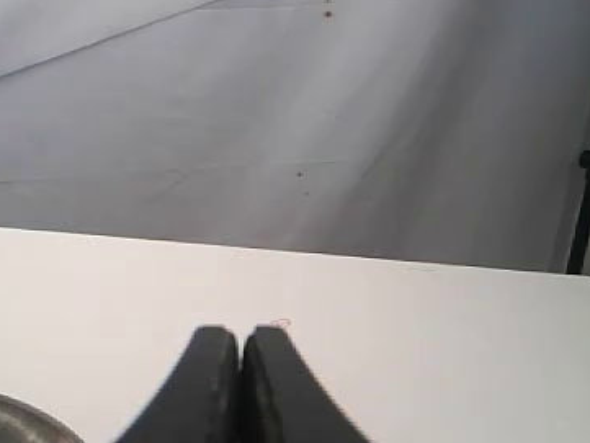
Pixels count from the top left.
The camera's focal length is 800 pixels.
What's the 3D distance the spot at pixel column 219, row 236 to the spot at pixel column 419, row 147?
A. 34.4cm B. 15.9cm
A
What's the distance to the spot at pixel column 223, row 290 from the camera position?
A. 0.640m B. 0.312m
A
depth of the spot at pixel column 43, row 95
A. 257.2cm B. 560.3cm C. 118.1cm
C
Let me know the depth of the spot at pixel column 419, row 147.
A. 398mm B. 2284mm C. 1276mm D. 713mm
C
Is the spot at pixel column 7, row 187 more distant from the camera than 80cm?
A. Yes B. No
A
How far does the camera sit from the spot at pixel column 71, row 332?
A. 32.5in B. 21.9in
B
